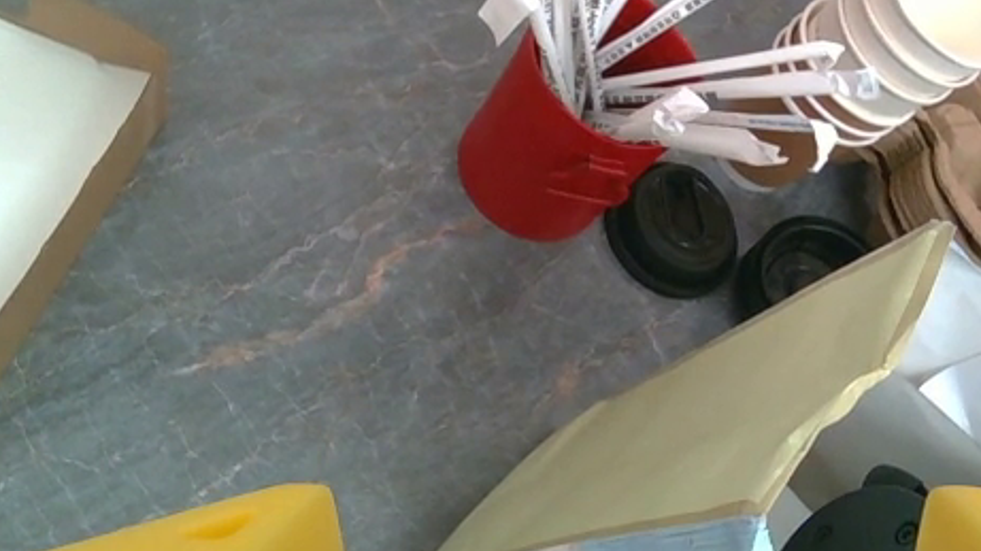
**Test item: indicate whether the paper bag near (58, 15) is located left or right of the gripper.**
Left.

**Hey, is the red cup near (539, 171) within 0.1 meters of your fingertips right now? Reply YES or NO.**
NO.

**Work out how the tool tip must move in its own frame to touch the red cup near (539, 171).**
Left: 0.044 meters; down: 0.088 meters; forward: 0.311 meters.

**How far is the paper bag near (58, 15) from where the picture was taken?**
About 0.366 meters.

